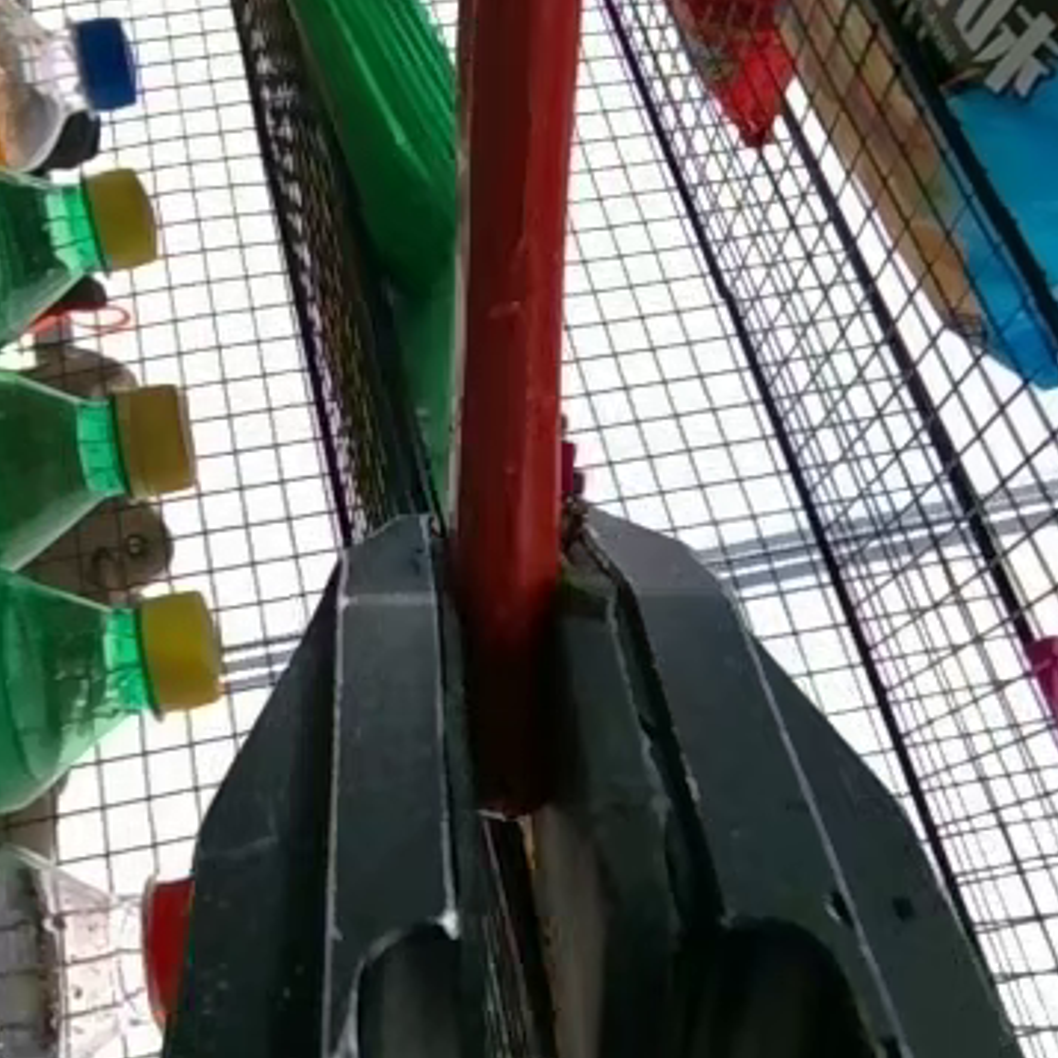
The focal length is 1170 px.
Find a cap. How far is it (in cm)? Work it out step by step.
Pixel: (178, 622)
Edge pixels: (171, 594), (190, 707)
Span in the image = √((190 - 171)² + (707 - 594)²) = 115 px
Physical span ≈ 2.9 cm
Depth = focal length × physical span / span in the image = 1170 × 2.9 / 115 = 29.5 cm
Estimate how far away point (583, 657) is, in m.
0.07
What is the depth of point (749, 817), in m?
0.06
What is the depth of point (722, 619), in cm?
7.7
